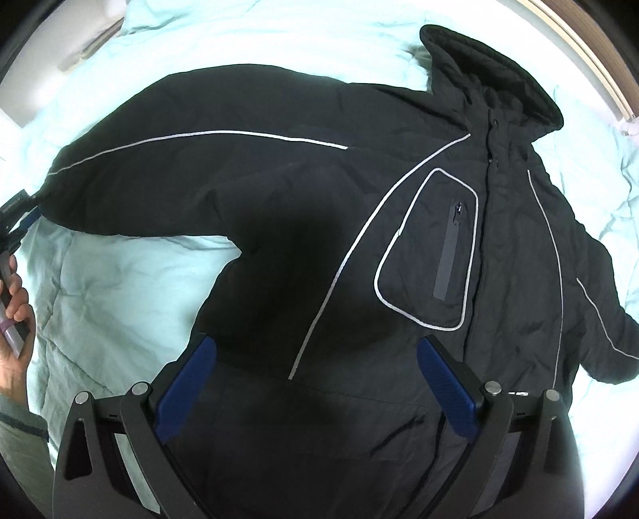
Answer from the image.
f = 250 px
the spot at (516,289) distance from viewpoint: 0.224m
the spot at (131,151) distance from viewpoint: 0.185m
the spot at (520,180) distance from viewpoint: 0.249m
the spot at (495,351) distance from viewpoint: 0.208m
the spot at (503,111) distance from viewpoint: 0.263m
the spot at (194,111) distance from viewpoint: 0.194m
